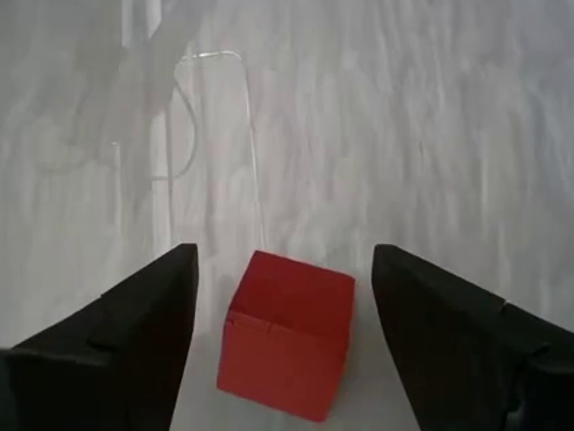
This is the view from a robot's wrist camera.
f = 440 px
For the red block, the width is 2.9 cm.
From the lens, the red block is about 10.9 cm away.
